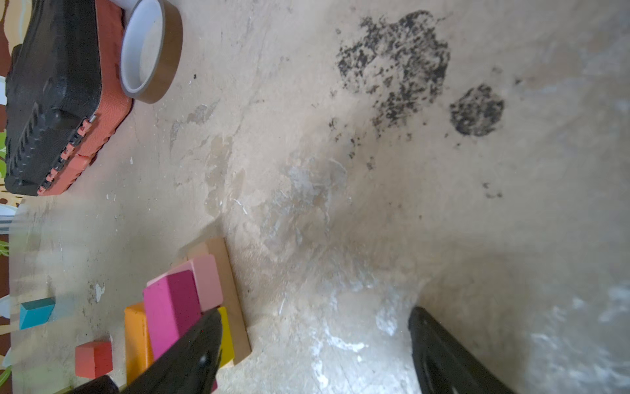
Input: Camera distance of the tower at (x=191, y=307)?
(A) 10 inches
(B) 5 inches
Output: B
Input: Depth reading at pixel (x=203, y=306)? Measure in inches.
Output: 5 inches.
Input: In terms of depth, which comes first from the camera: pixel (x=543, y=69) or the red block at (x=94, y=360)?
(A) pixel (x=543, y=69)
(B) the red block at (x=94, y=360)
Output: A
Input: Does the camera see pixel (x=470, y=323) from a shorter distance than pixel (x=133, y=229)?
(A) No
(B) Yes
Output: B
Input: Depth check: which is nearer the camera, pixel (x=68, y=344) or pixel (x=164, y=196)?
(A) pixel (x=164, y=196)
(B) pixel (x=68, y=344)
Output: A
